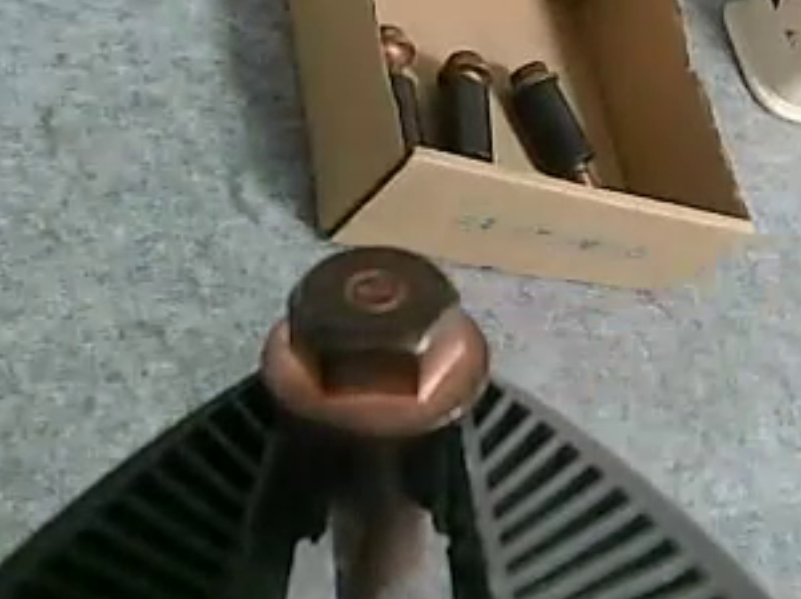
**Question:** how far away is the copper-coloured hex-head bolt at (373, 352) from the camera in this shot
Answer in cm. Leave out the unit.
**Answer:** 11.5

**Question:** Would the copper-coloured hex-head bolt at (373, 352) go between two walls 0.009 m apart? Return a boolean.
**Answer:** False

